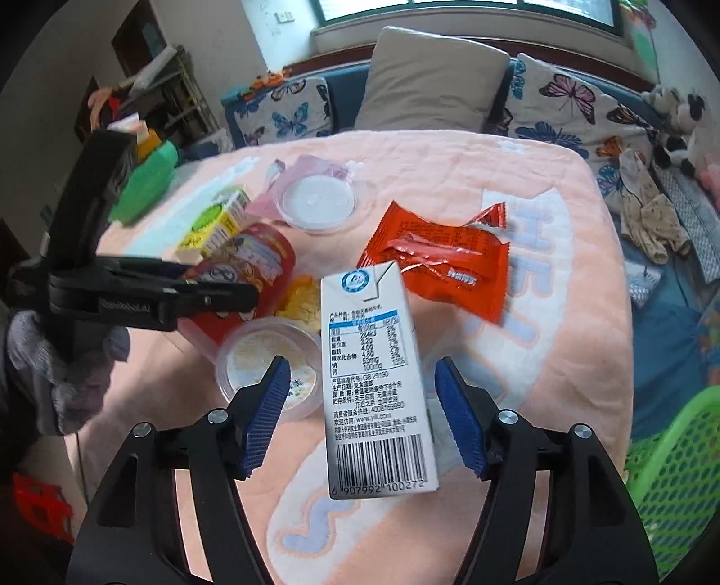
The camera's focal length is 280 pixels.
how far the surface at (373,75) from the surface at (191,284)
42.4 inches
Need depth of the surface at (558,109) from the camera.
22.6 inches
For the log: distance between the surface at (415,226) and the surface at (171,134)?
82.4 inches
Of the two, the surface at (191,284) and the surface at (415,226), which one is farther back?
the surface at (415,226)
